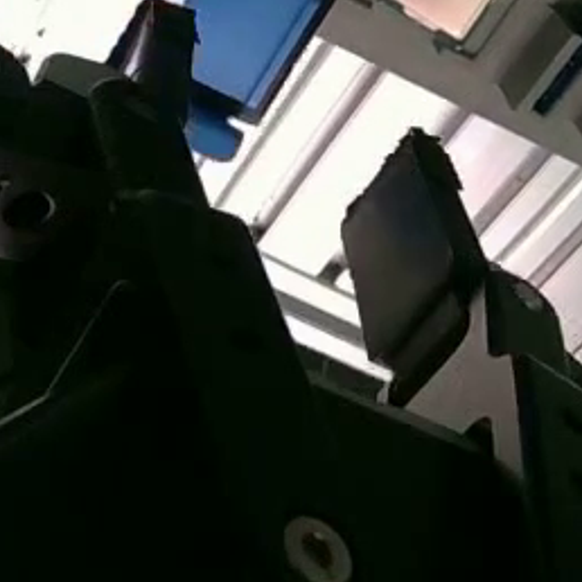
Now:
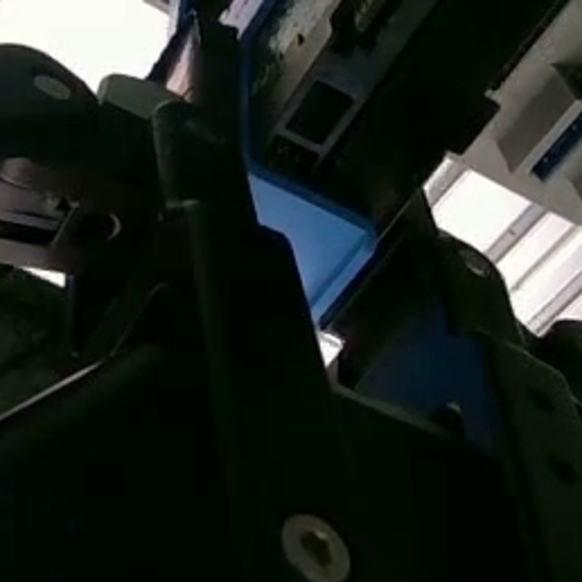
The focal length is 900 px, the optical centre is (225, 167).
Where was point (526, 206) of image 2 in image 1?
[530, 149]
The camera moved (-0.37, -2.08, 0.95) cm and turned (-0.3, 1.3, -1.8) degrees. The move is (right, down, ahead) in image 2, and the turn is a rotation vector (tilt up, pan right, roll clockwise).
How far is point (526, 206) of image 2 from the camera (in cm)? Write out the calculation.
In image 1: (530, 149)
Lens distortion: small
Without the rotation = (530, 149) rotated by (0.3, -1.3, 1.8) degrees = (508, 154)
Shift in y = 154 - 206 = -52 px
Pixels from centre = 154 - 167 = -13 px
Depth = (focal length * move down - pixels from centre * move ahead) / shift = (900 * (-2.08) - (-13) * 0.95) / (-52) = (-1872 - (-12.35)) / (-52) = -1859.65 / (-52) = 35.8 cm
